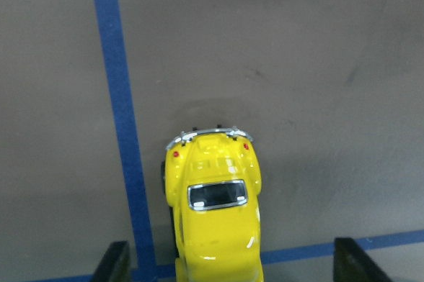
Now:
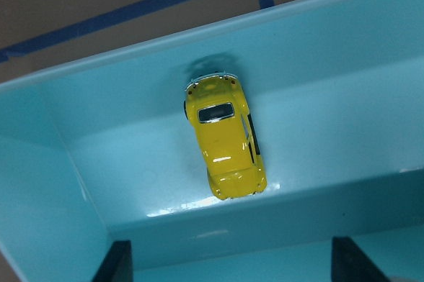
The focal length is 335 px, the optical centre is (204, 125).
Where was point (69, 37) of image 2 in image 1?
out of view
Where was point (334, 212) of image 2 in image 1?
out of view
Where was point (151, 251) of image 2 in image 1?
out of view
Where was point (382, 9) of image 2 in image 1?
out of view
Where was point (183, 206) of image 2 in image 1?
out of view
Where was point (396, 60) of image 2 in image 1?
out of view
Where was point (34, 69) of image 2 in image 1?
out of view
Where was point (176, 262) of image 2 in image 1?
out of view
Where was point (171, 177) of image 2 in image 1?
out of view
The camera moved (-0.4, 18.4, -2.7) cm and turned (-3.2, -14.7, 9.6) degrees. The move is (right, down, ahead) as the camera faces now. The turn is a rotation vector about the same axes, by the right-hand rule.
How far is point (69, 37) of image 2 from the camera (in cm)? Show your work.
Same point in image 1: out of view, so can't triangulate
Depth by eye ≈ 25.8 cm
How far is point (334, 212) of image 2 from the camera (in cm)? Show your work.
Same point in image 1: out of view, so can't triangulate
Depth by eye ≈ 30.1 cm
